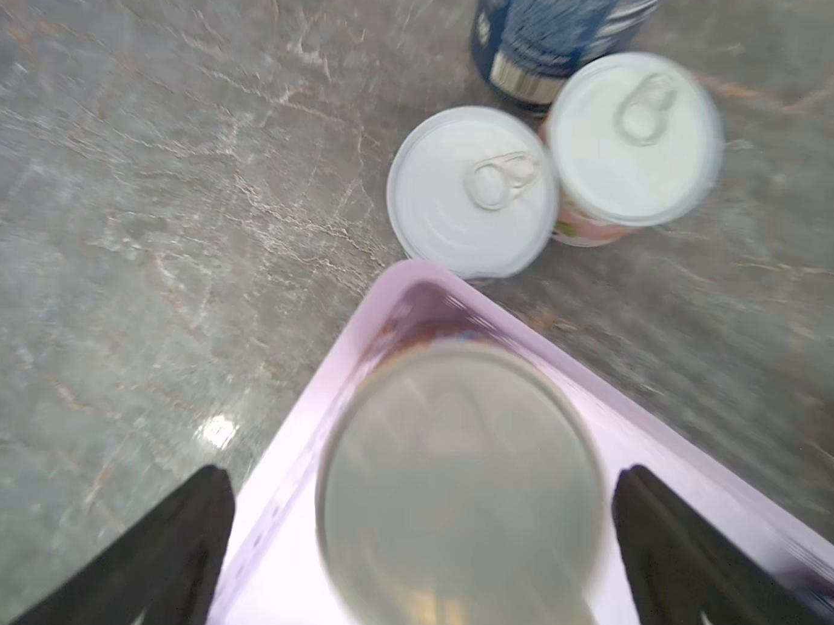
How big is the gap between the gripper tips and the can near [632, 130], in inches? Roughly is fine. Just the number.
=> 6
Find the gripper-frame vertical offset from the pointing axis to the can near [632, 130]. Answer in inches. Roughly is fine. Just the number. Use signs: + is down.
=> -2
